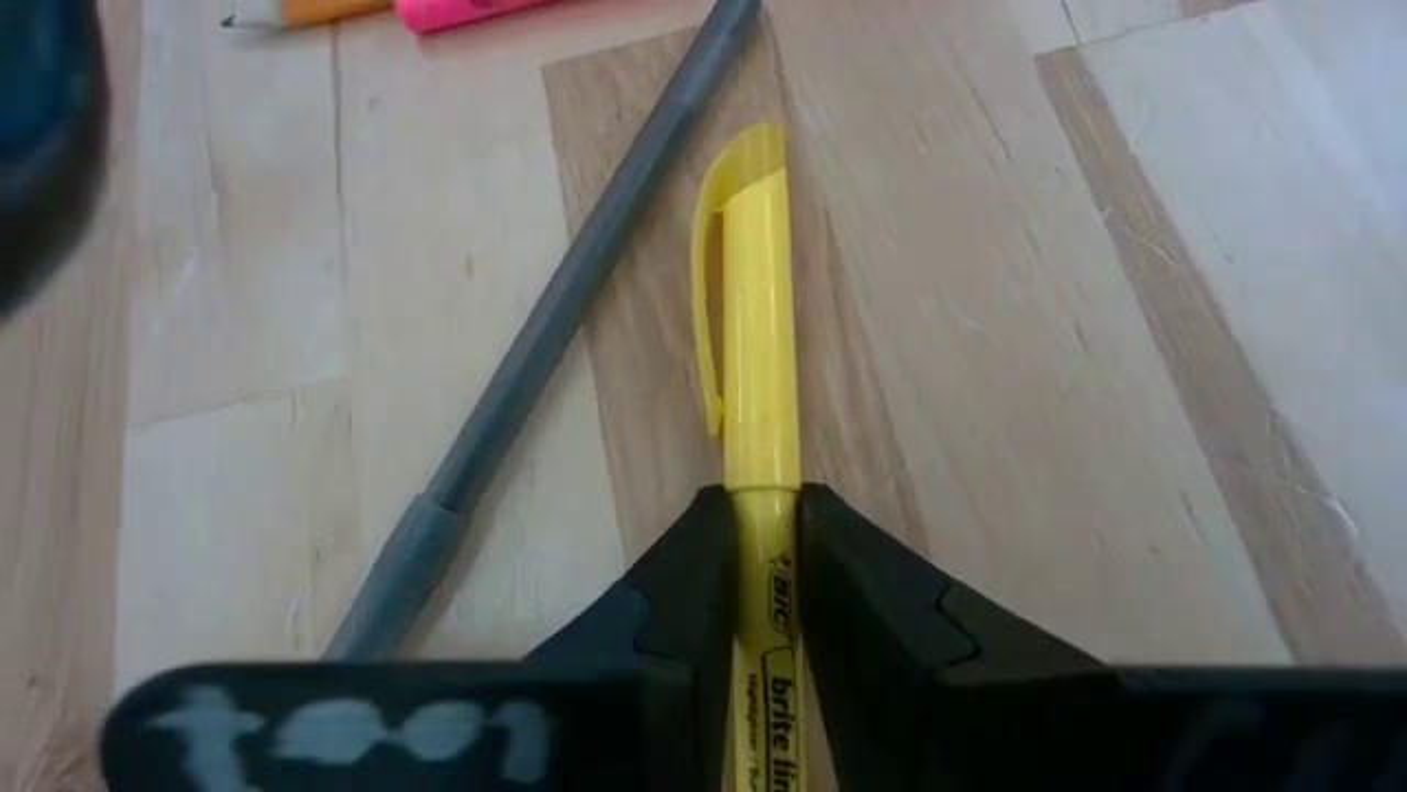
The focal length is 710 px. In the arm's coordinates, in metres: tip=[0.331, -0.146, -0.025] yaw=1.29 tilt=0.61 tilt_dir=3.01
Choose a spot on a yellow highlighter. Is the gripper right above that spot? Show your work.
Yellow highlighter: pixel (748, 331)
Where the gripper would land: (774, 527)
Error right in the image ≈ -0.002 m
Error up in the image ≈ 0.026 m
Image right, in the arm's axes = (cos(yaw), sin(yaw)) = (cos(1.29), sin(1.29)) = (0.277, 0.961)
Image up, in the arm's axes = (-sin(yaw), cos(yaw)) = (-0.961, 0.277)
Move = error right * image right + error up * image up = -0.002 * (0.277, 0.961) + 0.026 * (-0.961, 0.277) = (-0.026, 0.005) m
Target = tip + move = (0.331, -0.146) + (-0.026, 0.005) = (0.305, -0.141) m
Length of the move = sqrt((-0.026)^2 + 0.005^2) = 0.026 m
Lined up (within 0.02 m)? 0.026 >= 0.02, so no
